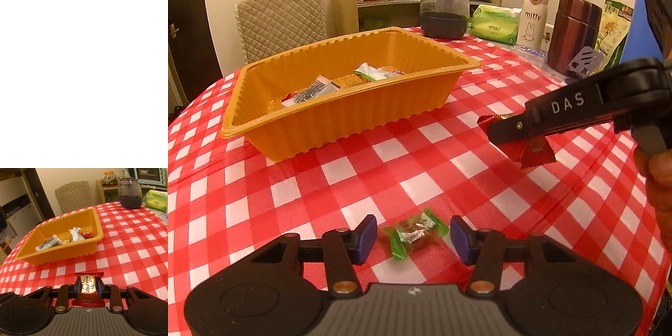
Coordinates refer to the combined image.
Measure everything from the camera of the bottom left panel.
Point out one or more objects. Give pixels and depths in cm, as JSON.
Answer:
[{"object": "red packet", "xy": [88, 287], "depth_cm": 11.4}]

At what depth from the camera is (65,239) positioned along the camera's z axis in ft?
1.155

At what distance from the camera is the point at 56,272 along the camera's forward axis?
0.248 meters

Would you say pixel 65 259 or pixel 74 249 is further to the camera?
pixel 65 259

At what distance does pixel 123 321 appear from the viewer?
4.1 cm

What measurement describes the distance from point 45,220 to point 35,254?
129.09 inches

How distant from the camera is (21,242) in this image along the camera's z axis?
497mm

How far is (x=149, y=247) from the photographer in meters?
0.215

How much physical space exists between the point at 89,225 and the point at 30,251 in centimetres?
24.3

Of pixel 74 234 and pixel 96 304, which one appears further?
pixel 74 234

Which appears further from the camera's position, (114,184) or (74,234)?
(114,184)

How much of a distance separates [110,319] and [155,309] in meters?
0.034

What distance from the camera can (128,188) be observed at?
13.40 inches

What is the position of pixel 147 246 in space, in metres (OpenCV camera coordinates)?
(0.169, -0.016, 0.218)

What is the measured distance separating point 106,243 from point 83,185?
0.975 metres

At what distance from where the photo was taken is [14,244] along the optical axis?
5.892 ft

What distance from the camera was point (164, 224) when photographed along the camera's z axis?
24.8cm

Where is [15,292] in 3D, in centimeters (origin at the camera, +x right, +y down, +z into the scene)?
(-22.5, 12.6, 23.6)
